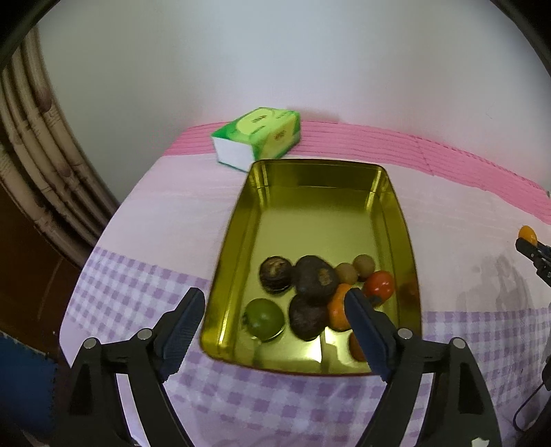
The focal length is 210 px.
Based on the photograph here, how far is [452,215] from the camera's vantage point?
9.40 inches

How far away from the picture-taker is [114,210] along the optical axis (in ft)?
2.942

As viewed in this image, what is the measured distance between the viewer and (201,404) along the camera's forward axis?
14.3cm

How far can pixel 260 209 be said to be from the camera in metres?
0.277

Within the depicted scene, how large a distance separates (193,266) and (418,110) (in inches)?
20.48

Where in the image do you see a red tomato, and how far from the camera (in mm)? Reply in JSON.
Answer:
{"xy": [379, 284], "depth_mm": 174}

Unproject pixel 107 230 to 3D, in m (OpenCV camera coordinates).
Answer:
(-0.301, -0.006, 0.297)

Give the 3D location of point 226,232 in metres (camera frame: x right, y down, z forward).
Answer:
(-0.045, -0.001, 0.198)

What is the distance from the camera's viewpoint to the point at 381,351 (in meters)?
0.064

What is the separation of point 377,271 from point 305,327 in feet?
0.285

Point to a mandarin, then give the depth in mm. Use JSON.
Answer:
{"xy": [336, 311], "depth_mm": 163}

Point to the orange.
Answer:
(527, 234)

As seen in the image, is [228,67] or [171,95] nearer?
[228,67]

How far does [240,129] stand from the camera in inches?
11.87

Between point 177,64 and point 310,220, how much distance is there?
19.19 inches

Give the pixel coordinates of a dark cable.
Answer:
(523, 404)

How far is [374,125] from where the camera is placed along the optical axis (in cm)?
39.4

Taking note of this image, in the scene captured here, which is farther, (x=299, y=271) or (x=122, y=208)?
(x=122, y=208)

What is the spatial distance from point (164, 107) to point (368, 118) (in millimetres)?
528

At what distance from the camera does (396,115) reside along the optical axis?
1.165 ft

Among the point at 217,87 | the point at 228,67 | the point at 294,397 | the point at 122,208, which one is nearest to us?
the point at 294,397

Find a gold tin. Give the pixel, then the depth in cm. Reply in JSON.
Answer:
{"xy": [320, 224], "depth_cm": 25.4}

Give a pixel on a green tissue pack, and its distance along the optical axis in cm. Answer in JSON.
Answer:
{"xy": [257, 138], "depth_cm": 28.4}
